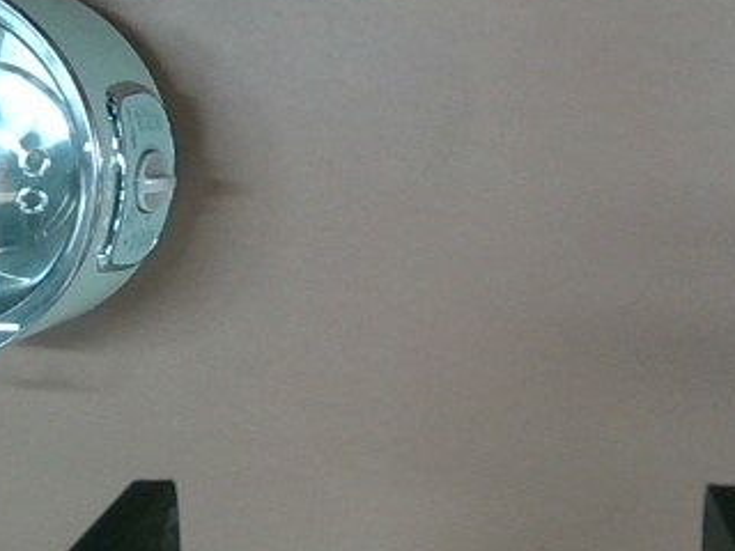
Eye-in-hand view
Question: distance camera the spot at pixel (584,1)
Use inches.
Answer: I'd say 24 inches.

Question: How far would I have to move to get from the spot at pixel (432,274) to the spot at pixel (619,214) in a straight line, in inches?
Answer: About 6 inches, straight-line.

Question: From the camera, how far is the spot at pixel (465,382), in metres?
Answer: 0.68 metres, roughly.

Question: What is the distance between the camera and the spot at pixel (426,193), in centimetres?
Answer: Its depth is about 66 centimetres.

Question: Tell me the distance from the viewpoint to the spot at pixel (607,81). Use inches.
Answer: About 25 inches.

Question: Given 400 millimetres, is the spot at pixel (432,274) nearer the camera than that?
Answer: Nope.

